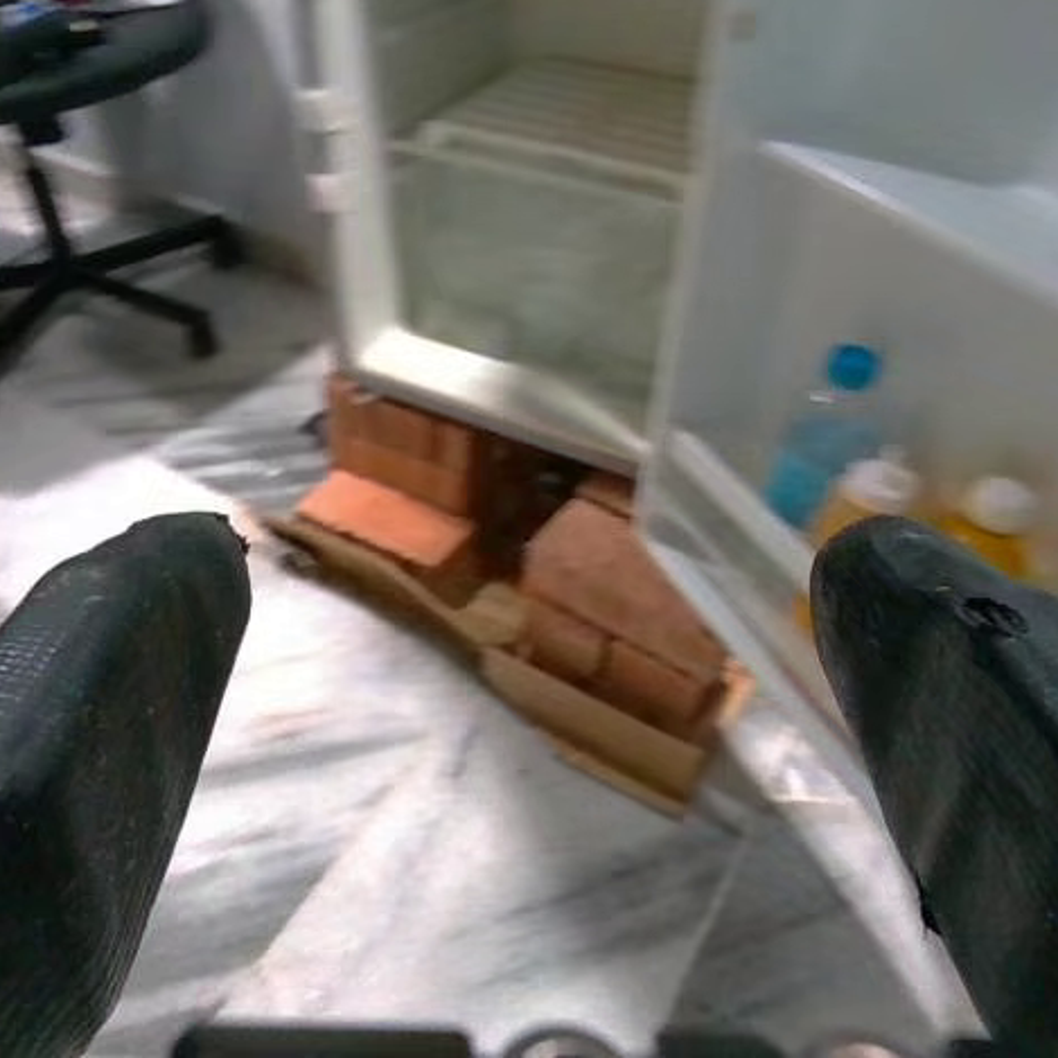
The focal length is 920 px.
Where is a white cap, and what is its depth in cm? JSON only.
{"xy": [1000, 504], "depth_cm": 49.6}
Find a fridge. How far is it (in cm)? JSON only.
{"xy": [709, 145], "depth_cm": 55.3}
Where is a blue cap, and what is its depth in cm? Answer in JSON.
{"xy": [856, 364], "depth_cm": 55.9}
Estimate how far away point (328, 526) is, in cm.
112.3
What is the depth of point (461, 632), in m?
1.008
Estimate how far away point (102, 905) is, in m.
0.067
